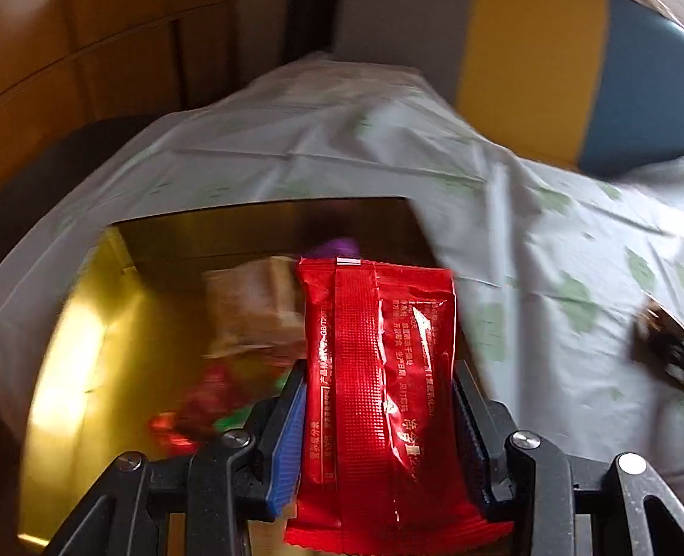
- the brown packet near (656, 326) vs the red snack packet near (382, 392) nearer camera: The red snack packet.
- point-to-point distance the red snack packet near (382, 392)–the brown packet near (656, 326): 28.7 centimetres.
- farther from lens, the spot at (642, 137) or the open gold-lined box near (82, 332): The spot at (642, 137).
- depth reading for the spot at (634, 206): 39.7 centimetres.
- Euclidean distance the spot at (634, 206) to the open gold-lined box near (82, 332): 65.3 centimetres.
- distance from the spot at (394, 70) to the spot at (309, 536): 93.4 centimetres.
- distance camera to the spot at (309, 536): 7.9 centimetres.
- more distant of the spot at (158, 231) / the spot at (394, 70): The spot at (394, 70).
